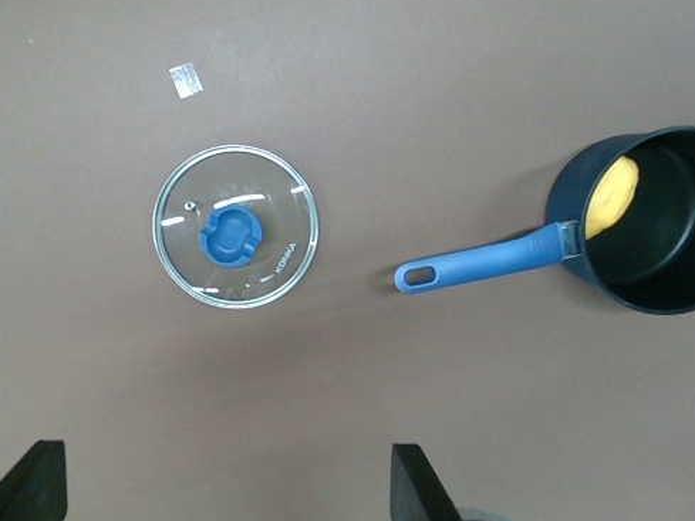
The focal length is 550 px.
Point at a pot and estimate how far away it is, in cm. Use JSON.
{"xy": [660, 254], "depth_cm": 54.7}
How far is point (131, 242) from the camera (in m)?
0.58
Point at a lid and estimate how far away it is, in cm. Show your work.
Pixel: (235, 246)
Opposite edges: (154, 226), (317, 226)
Size in the image = 317 - 154 = 163 px
Real size ≈ 17.2 cm
Depth = focal length · real size / size in the image = 550 · 17.2 / 163 = 58.0 cm
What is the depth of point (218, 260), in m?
0.54
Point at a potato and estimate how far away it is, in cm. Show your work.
Pixel: (611, 195)
Opposite edges: (592, 237), (631, 160)
Size in the image = √((631 - 592)² + (237 - 160)²) = 86 px
Real size ≈ 8.1 cm
Depth = focal length · real size / size in the image = 550 · 8.1 / 86 = 51.8 cm
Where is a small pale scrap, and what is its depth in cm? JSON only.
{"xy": [184, 81], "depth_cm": 55.3}
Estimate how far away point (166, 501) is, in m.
0.64
